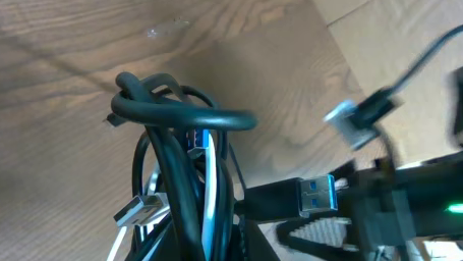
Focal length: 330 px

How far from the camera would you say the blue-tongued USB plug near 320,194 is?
10.2 inches.
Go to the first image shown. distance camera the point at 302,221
10.6 inches.
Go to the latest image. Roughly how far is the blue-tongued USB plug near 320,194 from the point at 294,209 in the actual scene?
0.9 inches.
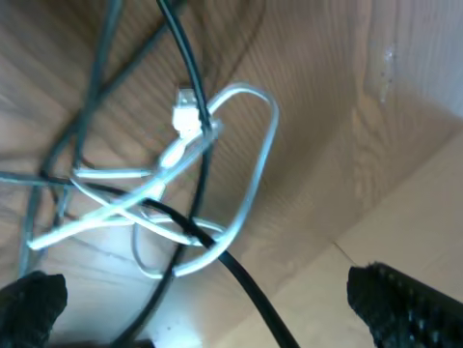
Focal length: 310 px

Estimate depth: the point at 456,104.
22.2 inches.
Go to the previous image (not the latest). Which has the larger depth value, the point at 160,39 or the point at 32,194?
The point at 160,39.
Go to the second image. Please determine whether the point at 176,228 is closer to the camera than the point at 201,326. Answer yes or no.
Yes.
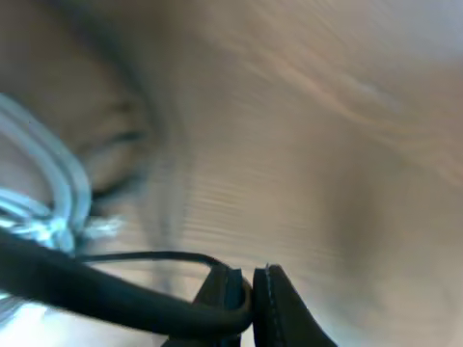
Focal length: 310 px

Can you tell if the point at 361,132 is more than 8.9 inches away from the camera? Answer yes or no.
Yes.
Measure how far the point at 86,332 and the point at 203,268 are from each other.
3.4 inches.
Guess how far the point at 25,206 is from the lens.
6.9 inches.
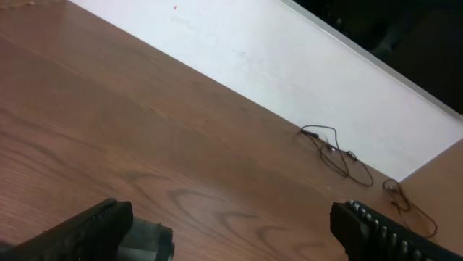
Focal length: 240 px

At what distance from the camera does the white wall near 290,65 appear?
34.5 inches.
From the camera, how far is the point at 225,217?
19.7 inches.
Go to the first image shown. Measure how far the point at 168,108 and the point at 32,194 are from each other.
9.5 inches.
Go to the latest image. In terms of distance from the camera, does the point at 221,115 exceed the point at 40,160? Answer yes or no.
Yes.
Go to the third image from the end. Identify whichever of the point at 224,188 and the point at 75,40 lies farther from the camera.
The point at 224,188.
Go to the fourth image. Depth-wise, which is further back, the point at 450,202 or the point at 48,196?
The point at 450,202.
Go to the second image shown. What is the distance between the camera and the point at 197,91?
6.9 inches.
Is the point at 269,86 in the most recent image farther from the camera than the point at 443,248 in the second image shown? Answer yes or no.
Yes.
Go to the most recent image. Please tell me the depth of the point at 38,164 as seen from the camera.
15.6 inches.
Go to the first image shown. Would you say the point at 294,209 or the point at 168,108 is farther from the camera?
The point at 294,209.
